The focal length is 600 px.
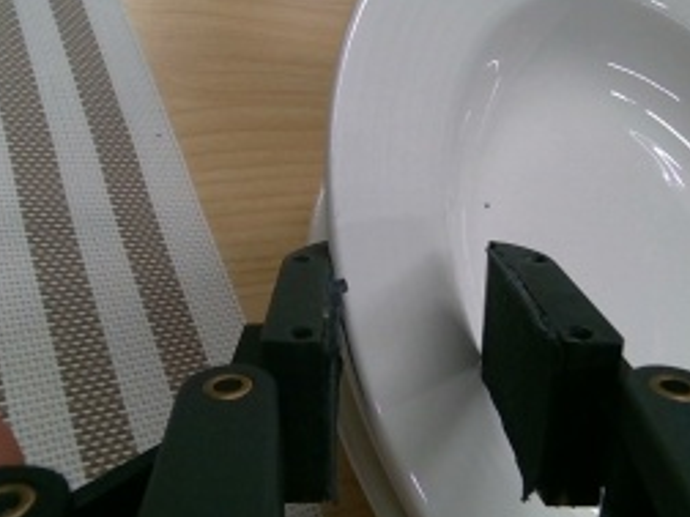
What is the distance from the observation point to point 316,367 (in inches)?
2.94

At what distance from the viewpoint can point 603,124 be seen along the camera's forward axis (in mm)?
180

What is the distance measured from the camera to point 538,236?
16.4 centimetres

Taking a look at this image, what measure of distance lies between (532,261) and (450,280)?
16 mm

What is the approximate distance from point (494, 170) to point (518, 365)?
0.086 m

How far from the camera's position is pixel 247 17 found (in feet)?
0.836

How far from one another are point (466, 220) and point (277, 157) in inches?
3.62

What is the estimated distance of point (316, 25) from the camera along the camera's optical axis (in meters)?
0.278

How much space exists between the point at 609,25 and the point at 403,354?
0.134 meters

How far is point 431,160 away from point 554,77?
0.266 feet

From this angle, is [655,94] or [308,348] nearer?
[308,348]

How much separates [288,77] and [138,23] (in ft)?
0.194

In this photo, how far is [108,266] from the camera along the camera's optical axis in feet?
0.510

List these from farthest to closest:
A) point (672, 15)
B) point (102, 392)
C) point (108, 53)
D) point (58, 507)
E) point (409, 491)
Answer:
point (108, 53) > point (672, 15) > point (102, 392) > point (409, 491) > point (58, 507)

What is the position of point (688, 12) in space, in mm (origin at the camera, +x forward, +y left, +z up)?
(176, -104, 75)

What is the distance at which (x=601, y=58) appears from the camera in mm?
178

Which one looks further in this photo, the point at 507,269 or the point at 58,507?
the point at 507,269

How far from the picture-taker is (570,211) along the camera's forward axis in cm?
17.1

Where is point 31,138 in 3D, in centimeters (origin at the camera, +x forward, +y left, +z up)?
(16.8, 8.8, 3.4)

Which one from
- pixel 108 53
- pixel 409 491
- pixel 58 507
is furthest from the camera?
pixel 108 53

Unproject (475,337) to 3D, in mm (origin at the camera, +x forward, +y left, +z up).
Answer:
(111, -24, -15)

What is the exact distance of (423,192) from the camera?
109mm
